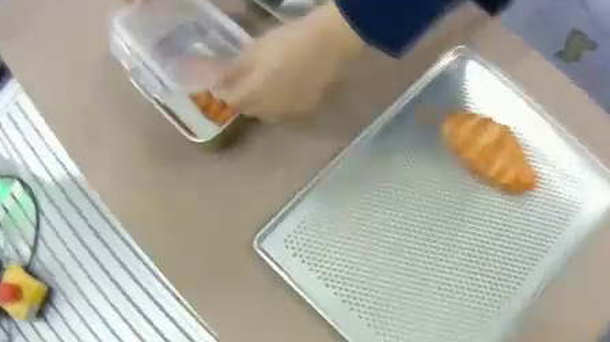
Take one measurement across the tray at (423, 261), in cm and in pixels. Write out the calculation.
Real size ~ 30.5 cm
Edges: (357, 137), (528, 304)
Size in pixels = sqrt((528 - 357)**2 + (304 - 137)**2) = 239 px
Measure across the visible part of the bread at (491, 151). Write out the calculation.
Real size ~ 13.4 cm
Edges: (454, 114), (529, 189)
Size in pixels = sqrt((529 - 454)**2 + (189 - 114)**2) = 106 px
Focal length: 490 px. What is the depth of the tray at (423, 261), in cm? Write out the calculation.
Distance = focal length * real size / size in pixels = 490 * 30.5 / 239 = 62.5 cm
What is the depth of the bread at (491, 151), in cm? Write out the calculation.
Distance = focal length * real size / size in pixels = 490 * 13.4 / 106 = 61.9 cm
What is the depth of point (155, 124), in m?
0.64
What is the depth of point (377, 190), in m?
0.62
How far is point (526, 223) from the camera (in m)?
0.61
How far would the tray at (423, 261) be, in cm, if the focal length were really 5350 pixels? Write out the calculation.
Distance = focal length * real size / size in pixels = 5350 * 30.5 / 239 = 682.7 cm
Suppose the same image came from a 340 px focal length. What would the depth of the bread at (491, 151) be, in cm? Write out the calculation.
Distance = focal length * real size / size in pixels = 340 * 13.4 / 106 = 43.0 cm
